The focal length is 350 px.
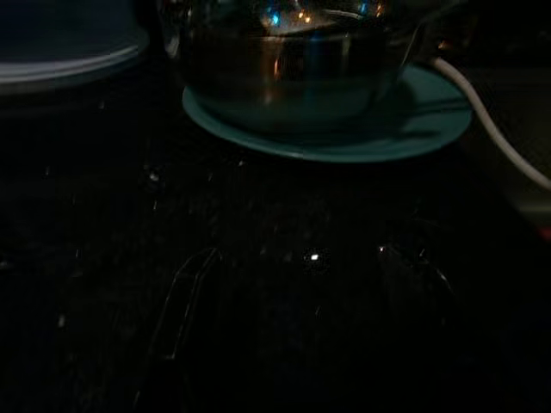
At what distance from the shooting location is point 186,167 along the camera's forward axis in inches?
8.50

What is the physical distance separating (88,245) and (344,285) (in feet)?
0.384

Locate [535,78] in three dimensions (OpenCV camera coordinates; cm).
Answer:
(31.1, -15.4, 42.7)

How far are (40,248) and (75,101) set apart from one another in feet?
0.623

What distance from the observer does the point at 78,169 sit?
21.4cm

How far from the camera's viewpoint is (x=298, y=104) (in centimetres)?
19.6

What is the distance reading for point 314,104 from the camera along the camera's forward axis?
0.197m

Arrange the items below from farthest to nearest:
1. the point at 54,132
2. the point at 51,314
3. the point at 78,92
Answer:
1. the point at 78,92
2. the point at 54,132
3. the point at 51,314

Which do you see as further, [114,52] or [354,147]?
[114,52]

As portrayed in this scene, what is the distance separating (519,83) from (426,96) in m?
0.236

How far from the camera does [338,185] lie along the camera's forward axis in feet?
0.668

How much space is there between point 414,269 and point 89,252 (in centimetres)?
14.0

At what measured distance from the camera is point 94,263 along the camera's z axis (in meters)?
0.153

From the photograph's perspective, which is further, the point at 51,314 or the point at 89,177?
the point at 89,177

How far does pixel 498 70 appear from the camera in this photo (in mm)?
428

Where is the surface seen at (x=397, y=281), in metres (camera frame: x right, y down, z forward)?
(0.030, 0.019, 0.090)

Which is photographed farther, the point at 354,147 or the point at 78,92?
the point at 78,92

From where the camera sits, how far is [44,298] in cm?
13.8

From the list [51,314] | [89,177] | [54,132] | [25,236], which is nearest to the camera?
[51,314]

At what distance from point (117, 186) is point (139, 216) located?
0.110 ft

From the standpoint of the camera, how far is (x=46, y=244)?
0.531ft

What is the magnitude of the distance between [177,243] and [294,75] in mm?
103

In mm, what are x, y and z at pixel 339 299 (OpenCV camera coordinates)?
(24, 38, 141)
